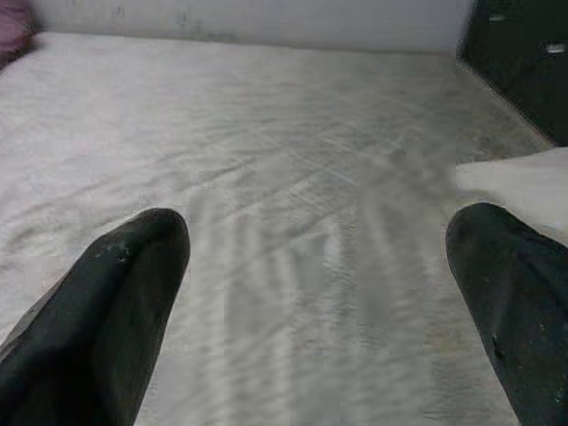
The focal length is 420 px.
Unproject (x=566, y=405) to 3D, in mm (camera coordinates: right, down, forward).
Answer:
(41, 28, 62)

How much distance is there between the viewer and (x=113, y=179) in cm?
69.4

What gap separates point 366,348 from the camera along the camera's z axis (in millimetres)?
476

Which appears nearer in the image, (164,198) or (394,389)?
(394,389)

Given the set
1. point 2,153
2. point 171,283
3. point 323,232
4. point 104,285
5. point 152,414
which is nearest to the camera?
point 104,285

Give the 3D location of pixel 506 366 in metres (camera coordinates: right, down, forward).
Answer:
(0.041, 0.028, 0.077)

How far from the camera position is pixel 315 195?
0.692 m

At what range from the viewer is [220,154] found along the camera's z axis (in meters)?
0.768

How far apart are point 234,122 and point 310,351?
536 millimetres

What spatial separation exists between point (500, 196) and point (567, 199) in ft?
0.275

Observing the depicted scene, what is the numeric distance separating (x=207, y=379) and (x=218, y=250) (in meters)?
0.189

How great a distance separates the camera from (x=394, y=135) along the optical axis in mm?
867

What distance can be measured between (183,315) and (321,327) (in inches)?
6.31

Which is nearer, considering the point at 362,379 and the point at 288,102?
the point at 362,379

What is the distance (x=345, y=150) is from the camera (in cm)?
80.8

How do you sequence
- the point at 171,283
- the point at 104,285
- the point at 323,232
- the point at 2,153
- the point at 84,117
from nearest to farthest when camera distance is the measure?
the point at 104,285 → the point at 171,283 → the point at 323,232 → the point at 2,153 → the point at 84,117

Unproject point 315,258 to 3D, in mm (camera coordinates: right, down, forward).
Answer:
(43, 62, 582)

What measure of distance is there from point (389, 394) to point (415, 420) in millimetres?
33

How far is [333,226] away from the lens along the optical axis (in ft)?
2.083

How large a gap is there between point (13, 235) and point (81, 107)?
39.0 cm

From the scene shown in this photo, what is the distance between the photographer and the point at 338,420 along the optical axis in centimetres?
41.2

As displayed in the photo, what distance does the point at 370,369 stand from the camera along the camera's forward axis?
457 millimetres
